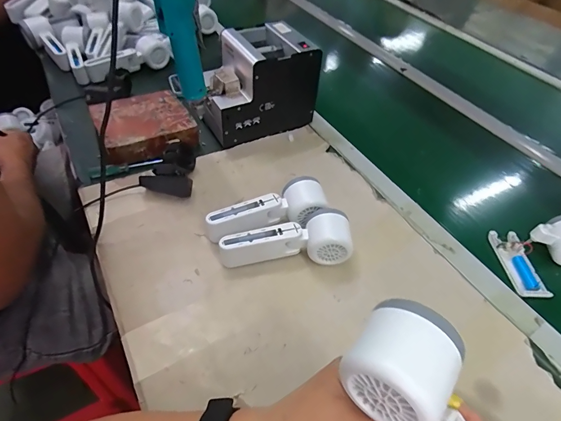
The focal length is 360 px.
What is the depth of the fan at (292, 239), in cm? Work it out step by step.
Edge pixels: (219, 240), (352, 237)
Physical span: about 17.1 cm
Span in pixels = sqrt((352 - 219)^2 + (240 - 237)^2) = 133 px
Depth = focal length * physical span / span in pixels = 360 * 17.1 / 133 = 46.3 cm
